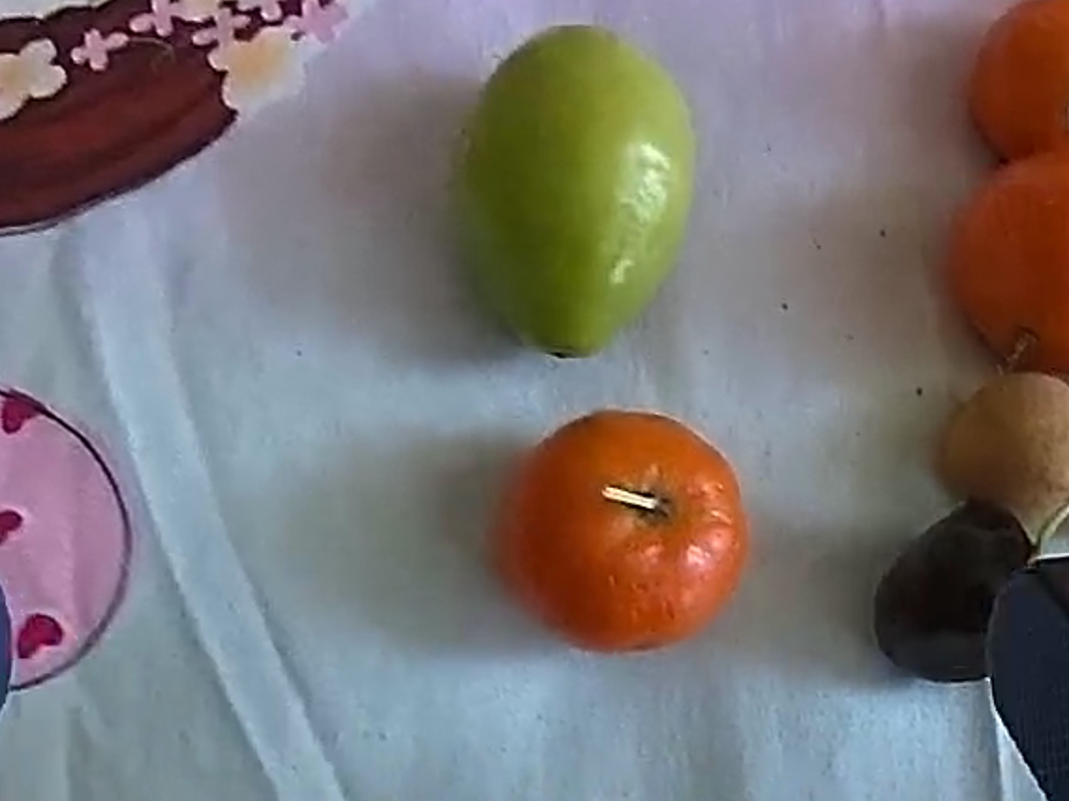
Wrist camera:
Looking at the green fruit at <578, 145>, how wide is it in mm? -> That'd be about 39 millimeters.
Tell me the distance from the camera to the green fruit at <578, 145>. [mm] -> Depth: 178 millimeters.
